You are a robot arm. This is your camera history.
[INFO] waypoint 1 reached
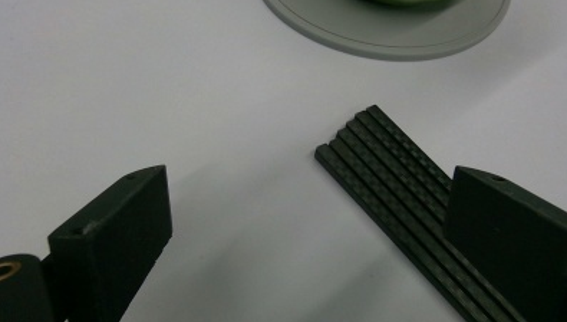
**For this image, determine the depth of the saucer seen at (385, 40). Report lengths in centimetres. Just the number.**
16.4

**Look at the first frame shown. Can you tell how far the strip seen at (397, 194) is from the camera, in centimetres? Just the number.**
12.5

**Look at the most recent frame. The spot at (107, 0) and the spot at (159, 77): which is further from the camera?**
spot at (107, 0)

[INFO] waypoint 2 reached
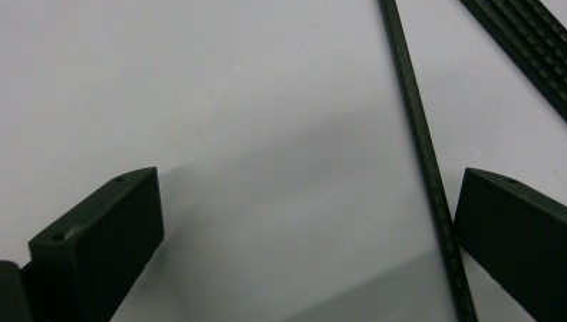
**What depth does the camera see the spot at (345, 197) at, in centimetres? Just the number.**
10.5

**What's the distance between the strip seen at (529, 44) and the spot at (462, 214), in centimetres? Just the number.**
8.0

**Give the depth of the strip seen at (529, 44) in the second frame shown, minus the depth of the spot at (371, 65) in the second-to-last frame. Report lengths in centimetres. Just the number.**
-4.5

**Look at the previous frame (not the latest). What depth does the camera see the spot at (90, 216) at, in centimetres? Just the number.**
6.2

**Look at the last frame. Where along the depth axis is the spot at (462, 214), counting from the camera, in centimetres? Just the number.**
8.5

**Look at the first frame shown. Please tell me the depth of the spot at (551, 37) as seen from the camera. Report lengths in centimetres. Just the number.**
17.6

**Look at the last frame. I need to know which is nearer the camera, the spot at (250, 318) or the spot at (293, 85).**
spot at (250, 318)

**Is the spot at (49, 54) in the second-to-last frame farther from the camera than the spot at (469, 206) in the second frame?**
Yes.

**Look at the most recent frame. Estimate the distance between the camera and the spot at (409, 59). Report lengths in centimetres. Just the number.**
12.0

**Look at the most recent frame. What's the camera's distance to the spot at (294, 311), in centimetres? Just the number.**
9.5

